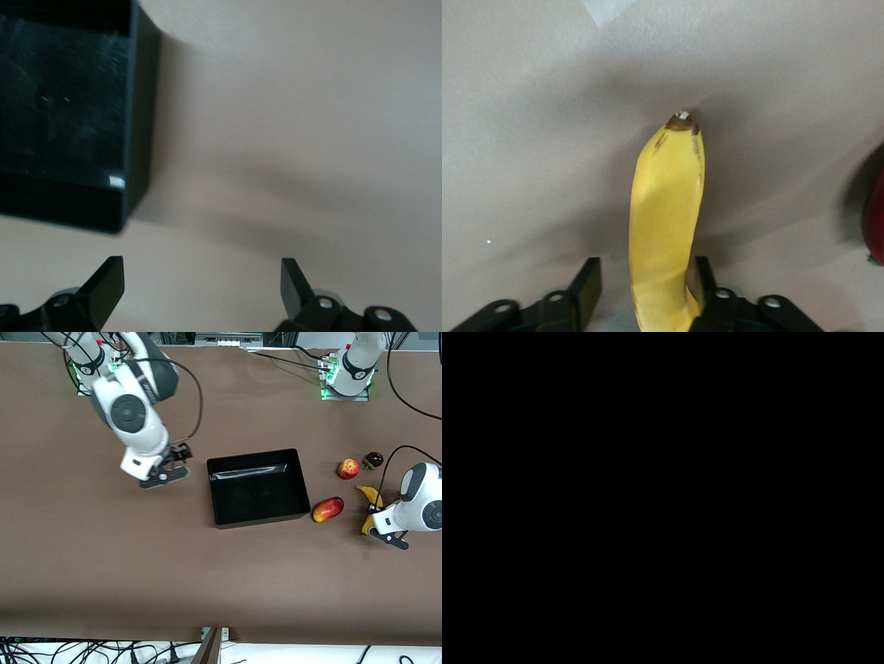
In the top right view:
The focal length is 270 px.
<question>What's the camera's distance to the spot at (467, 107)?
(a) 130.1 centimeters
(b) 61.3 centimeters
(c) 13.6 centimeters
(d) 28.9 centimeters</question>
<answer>c</answer>
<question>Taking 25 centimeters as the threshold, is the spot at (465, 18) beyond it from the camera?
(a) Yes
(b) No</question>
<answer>b</answer>
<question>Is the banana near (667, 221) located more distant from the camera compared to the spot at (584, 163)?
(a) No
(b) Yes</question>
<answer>a</answer>
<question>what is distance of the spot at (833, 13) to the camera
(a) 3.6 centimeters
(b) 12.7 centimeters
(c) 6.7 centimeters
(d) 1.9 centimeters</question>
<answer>b</answer>
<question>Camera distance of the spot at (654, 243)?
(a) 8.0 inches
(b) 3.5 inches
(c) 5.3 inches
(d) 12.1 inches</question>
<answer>c</answer>
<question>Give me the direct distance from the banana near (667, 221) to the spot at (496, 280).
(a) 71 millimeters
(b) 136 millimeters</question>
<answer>b</answer>
